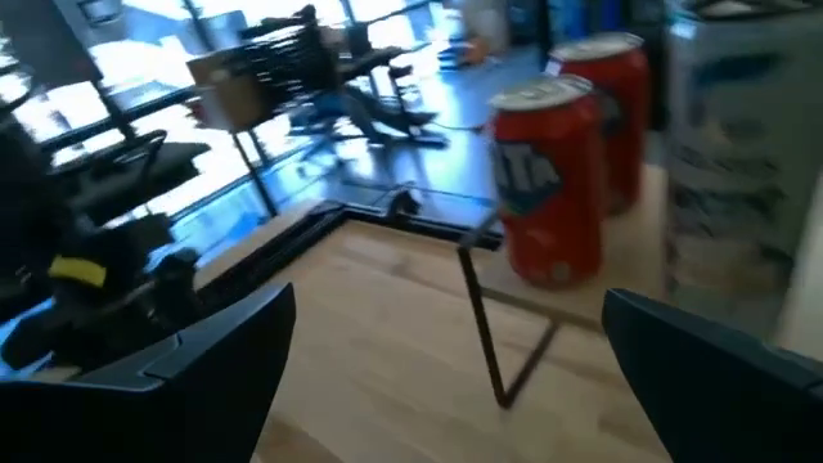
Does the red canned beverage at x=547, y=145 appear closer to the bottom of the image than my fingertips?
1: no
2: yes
1: no
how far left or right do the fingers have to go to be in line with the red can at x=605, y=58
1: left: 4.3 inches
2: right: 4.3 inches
2: right: 4.3 inches
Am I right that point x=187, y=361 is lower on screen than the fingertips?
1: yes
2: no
1: yes
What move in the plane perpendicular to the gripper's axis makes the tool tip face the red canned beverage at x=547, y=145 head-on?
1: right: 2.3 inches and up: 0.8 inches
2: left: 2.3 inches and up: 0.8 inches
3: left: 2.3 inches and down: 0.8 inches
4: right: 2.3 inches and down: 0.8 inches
1: right: 2.3 inches and up: 0.8 inches
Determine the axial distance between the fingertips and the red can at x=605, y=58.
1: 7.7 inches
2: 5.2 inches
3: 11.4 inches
1: 7.7 inches
